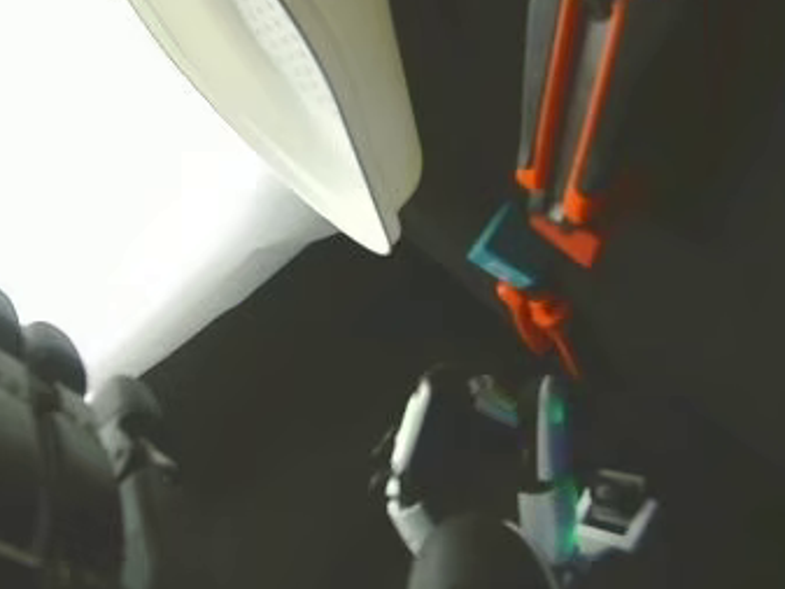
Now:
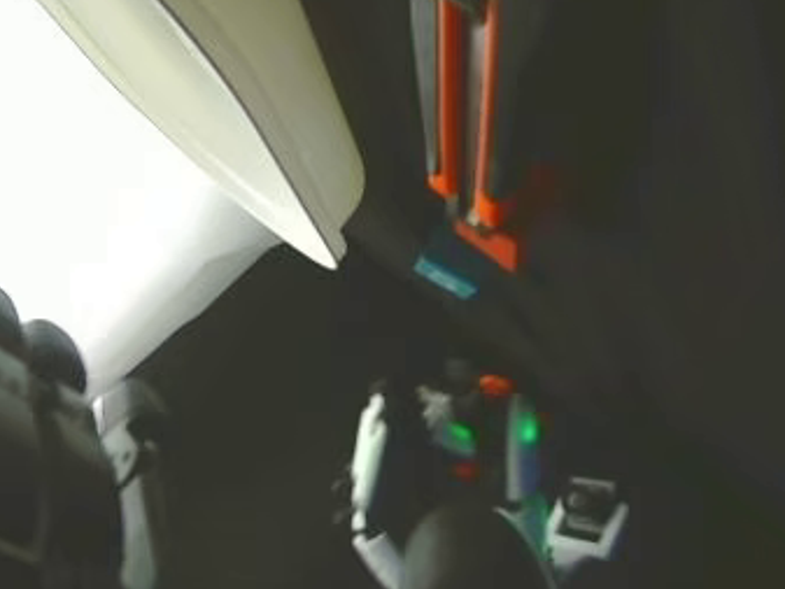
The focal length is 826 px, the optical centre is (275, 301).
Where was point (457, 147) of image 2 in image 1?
[554, 142]
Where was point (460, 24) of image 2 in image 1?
[579, 18]
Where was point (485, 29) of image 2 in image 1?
[608, 24]
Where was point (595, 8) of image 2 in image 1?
[724, 10]
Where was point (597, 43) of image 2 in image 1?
[718, 45]
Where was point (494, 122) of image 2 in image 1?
[601, 117]
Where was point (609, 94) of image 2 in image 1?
[718, 96]
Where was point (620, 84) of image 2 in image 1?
[732, 88]
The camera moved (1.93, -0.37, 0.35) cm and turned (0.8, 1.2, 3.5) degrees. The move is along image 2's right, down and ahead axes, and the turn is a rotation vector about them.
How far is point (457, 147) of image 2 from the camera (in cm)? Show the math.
Same point in image 1: (554, 142)
Lens distortion: small
With the camera's turn undone = (554, 142) rotated by (-0.8, -1.2, -3.5) degrees = (524, 139)
Shift in x = 524 − 457 = 67 px
Pixels from centre = 524 − 275 = 249 px
Depth = (focal length × move right − pixels from centre × move ahead) ÷ shift = (826 × 1.93 − 249 × 0.35) ÷ 67 = (1594.18 − 87.15) ÷ 67 = 1507.03 ÷ 67 = 22.5 cm
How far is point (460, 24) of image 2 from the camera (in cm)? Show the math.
Same point in image 1: (579, 18)
Lens distortion: too large to triangulate
Depth by eye ≈ 17.7 cm
